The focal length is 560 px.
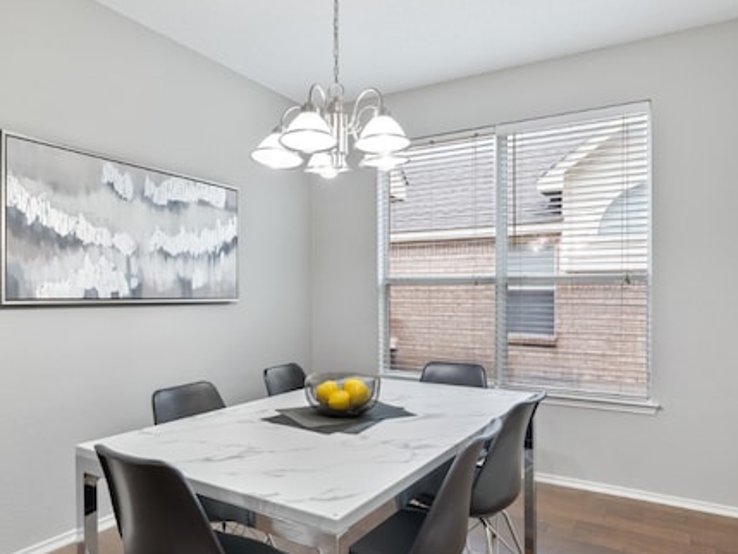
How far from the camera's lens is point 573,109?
3.63m

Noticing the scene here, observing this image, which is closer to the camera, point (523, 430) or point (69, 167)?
point (523, 430)

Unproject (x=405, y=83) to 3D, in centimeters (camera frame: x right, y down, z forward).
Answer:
(24, -137, 405)

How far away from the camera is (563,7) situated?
3064 mm

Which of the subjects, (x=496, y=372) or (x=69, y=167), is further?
(x=496, y=372)

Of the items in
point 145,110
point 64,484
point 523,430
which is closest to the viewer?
point 523,430

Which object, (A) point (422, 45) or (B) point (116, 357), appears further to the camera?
(A) point (422, 45)

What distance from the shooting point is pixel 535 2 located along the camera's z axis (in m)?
3.00

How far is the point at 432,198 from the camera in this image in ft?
13.5

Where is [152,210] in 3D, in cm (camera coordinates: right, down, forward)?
(-121, -37, 305)

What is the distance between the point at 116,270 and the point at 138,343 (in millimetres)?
440

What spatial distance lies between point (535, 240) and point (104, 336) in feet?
8.78

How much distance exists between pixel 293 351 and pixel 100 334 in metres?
1.70

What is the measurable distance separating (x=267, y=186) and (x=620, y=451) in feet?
9.50

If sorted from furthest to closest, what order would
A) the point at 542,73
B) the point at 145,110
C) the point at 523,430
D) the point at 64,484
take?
the point at 542,73 > the point at 145,110 > the point at 64,484 > the point at 523,430

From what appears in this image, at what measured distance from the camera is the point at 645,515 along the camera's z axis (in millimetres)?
3127

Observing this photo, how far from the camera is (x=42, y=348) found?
2.52 m

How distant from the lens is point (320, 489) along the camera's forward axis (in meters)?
1.31

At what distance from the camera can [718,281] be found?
3231 mm

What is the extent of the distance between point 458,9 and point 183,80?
164 cm

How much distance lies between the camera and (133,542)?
131 cm

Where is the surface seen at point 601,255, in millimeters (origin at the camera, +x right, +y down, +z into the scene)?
(1412, -125, 3540)

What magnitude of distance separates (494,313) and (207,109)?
2311 mm
